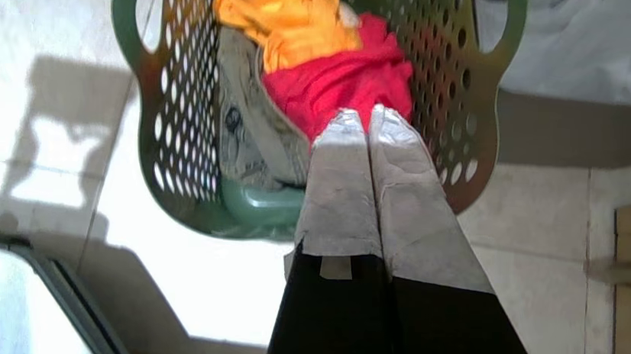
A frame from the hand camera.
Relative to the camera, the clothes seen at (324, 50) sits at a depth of 22.3 inches.
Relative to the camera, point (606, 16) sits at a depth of 21.8 inches.
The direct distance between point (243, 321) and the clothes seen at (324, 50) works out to 13.4 inches.
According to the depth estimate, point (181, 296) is 24.2 inches from the camera.
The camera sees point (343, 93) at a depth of 21.1 inches.
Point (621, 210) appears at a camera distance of 26.2 inches.
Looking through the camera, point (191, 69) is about 20.1 inches away.
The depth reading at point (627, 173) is 27.1 inches.
